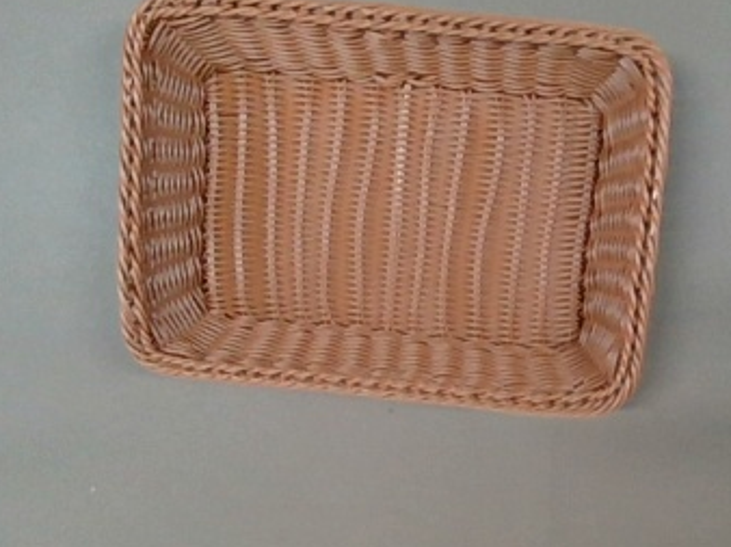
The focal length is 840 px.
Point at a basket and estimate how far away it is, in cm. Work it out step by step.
Pixel: (399, 202)
Endpoints: (122, 176), (656, 228)
Apparent size = √((656 − 122)² + (228 − 176)²) = 537 px
Real size ≈ 34.6 cm
Depth = focal length × real size ÷ apparent size = 840 × 34.6 ÷ 537 = 54.1 cm
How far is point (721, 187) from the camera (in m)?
0.588
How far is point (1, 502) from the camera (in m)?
0.640
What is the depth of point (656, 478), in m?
0.623
